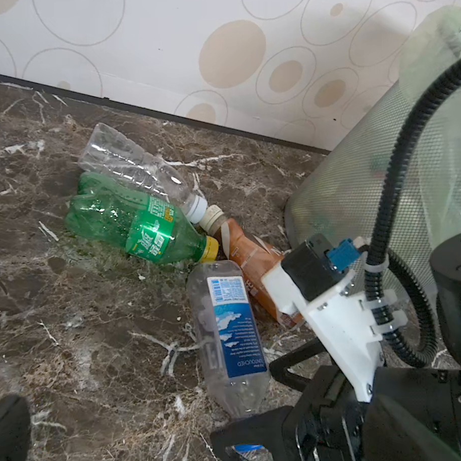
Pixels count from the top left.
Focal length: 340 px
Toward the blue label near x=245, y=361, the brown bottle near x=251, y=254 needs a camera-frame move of 0.021 m left, 0.083 m down and 0.090 m back.
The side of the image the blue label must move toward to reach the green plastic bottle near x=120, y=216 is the left.
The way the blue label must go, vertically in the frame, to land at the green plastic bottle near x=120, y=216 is up.
